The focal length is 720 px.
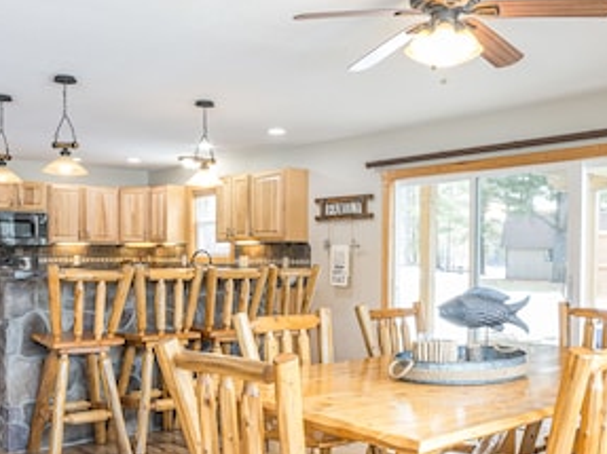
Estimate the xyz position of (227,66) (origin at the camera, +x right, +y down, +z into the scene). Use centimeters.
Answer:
(-45, -94, 427)

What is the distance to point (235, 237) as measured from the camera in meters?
7.49

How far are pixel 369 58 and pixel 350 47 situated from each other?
2.96 feet

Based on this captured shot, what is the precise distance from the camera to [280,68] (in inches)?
170

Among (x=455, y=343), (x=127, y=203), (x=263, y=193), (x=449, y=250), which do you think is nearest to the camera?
(x=455, y=343)

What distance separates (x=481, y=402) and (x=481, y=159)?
3.67m

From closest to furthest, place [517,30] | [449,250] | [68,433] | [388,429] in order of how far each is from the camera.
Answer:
[388,429]
[517,30]
[68,433]
[449,250]

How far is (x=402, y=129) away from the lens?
631cm

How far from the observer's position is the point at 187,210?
875cm

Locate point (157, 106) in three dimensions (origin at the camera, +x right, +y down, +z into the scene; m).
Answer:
(-1.09, -0.89, 5.40)

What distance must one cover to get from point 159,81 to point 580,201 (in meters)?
2.98

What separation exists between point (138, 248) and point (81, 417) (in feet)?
16.4

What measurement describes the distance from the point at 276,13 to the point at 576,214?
2.82m

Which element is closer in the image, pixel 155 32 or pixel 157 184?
pixel 155 32

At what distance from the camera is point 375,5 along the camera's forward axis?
3.21m

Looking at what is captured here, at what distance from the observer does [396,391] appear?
2.38 m

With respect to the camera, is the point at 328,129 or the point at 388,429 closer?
the point at 388,429

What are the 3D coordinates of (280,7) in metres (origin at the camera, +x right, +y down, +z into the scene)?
(-0.11, -0.97, 3.25)

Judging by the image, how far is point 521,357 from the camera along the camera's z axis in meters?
2.73

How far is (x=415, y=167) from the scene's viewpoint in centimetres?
613

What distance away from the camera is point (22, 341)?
4.28 meters

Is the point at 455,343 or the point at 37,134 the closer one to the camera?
the point at 455,343

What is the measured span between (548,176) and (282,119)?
83.9 inches
